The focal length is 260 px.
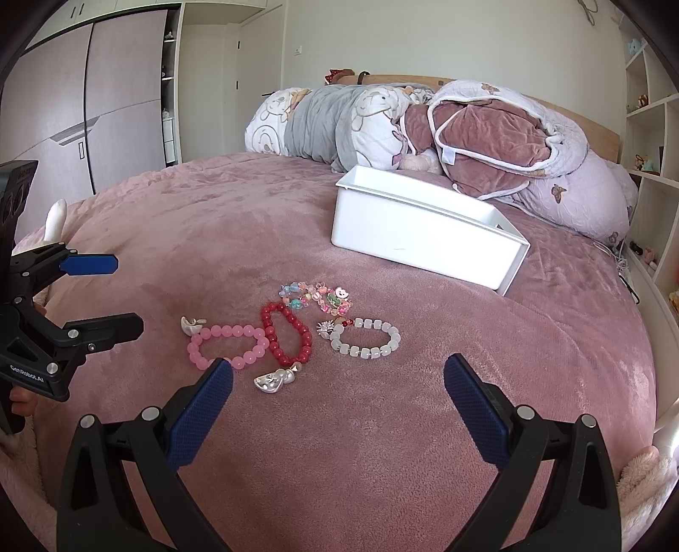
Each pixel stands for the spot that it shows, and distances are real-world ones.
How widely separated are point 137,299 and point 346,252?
0.290 metres

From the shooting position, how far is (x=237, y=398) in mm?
190

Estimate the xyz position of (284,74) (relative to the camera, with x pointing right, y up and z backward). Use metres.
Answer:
(-0.486, 1.843, -1.734)

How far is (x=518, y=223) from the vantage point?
61.8 cm

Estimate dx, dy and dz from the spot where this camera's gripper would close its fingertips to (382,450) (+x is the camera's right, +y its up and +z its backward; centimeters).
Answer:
(3.0, -8.6, -3.1)

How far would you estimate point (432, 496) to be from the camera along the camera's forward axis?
0.418 ft

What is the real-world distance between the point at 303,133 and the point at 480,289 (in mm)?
1042

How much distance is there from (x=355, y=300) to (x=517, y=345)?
20.8 centimetres

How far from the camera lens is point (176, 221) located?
0.410 m

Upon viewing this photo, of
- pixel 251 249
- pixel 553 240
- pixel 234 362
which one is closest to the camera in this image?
pixel 234 362

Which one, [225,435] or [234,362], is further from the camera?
[234,362]

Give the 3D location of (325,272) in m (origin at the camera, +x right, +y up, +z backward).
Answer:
(-0.018, 0.013, -0.341)

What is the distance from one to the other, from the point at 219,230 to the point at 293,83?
7.043 feet

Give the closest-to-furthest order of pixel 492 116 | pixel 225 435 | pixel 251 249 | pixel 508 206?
1. pixel 225 435
2. pixel 251 249
3. pixel 492 116
4. pixel 508 206

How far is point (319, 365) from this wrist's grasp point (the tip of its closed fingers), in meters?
0.111

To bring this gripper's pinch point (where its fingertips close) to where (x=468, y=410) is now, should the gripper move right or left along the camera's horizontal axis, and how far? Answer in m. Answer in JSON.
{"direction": "right", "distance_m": 0.047}

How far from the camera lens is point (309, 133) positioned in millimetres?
1014

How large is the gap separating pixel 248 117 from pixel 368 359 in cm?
294.4

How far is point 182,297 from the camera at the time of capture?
26.0 centimetres

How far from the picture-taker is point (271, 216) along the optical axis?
403mm

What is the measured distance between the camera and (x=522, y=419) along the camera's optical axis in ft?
0.184

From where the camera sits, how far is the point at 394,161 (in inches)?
30.97

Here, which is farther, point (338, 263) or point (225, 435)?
point (338, 263)

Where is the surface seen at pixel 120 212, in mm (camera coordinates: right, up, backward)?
(-649, 207, -550)

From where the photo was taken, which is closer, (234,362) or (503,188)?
(234,362)

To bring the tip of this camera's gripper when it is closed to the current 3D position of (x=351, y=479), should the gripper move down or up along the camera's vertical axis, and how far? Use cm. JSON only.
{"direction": "down", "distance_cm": 9.8}

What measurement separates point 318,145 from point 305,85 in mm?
1222
